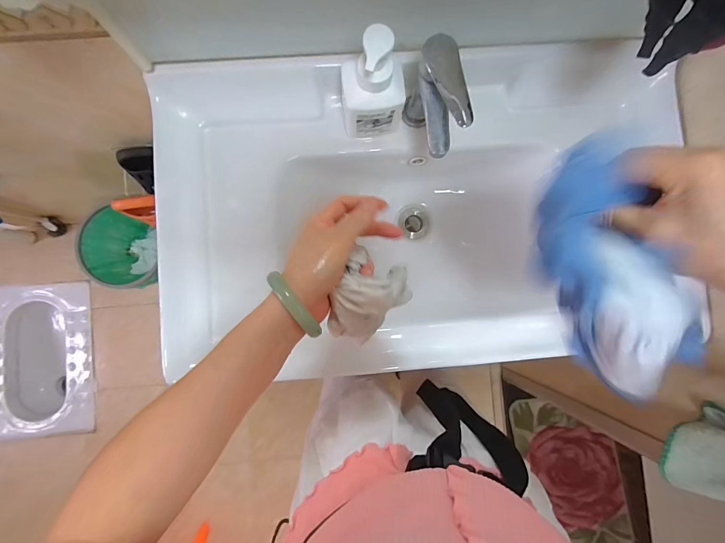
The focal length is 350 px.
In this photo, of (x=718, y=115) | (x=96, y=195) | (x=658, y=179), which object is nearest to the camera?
(x=658, y=179)

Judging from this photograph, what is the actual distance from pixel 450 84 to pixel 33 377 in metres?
1.761

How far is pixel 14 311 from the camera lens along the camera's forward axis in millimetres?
1280

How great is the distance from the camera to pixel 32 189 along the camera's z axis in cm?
102.1

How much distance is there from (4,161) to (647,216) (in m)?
1.304

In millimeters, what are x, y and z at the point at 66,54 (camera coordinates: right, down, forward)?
(-761, -559, 904)

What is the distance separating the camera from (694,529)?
1.304 meters

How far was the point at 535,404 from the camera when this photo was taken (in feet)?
4.180

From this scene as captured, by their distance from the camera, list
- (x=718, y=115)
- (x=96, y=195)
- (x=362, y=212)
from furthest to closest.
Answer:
1. (x=96, y=195)
2. (x=718, y=115)
3. (x=362, y=212)

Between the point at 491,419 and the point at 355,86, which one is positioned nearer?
the point at 355,86

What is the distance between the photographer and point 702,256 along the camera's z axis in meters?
0.220

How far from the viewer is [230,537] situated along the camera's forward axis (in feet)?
4.061

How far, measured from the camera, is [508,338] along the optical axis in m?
0.530

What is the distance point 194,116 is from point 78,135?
812 millimetres

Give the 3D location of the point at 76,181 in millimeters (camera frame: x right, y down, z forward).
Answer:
(-924, -291, 1135)

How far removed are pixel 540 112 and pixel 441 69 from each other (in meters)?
0.243

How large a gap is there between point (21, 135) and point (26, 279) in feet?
2.617

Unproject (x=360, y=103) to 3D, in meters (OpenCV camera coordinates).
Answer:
(-0.002, -0.223, 0.466)

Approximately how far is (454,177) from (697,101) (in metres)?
0.358

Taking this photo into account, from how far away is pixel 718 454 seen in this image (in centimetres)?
47.1

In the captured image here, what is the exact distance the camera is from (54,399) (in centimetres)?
138.1

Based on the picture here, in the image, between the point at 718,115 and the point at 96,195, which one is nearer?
the point at 718,115

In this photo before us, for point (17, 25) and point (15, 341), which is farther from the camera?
point (15, 341)
